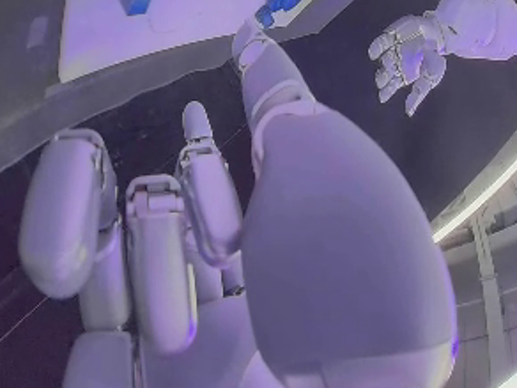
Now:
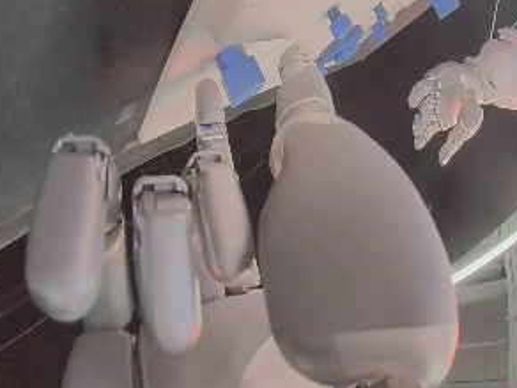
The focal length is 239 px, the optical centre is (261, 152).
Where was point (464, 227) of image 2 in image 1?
[431, 189]
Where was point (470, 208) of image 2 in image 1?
[437, 165]
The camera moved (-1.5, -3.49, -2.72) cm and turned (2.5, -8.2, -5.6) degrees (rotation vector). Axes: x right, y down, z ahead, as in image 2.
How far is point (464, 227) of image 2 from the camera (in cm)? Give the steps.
Same point in image 1: (431, 189)
Lens distortion: too large to triangulate
Depth: about 95.9 cm
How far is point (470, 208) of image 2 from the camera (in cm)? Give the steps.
Same point in image 1: (437, 165)
Lens distortion: too large to triangulate
Depth: about 92.9 cm
